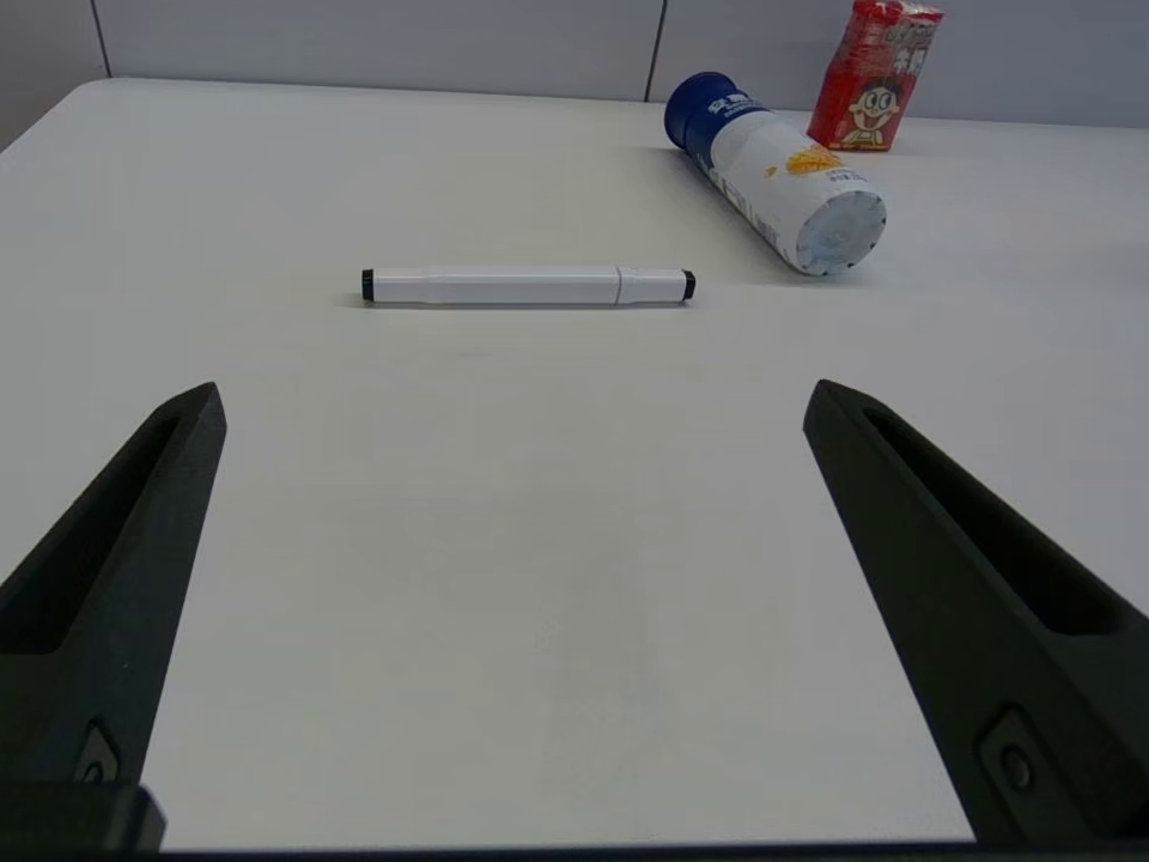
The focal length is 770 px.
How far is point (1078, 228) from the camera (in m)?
0.449
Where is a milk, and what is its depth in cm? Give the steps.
Position in the image: (874, 74)
Edges: (832, 58), (912, 90)
Apparent span = √((912 - 832)² + (90 - 58)²) = 86 px
Actual span ≈ 5.5 cm
Distance from the camera = focal length · actual span / apparent span = 770 · 5.5 / 86 = 49.2 cm
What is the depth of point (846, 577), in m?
0.235
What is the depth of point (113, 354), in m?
0.303
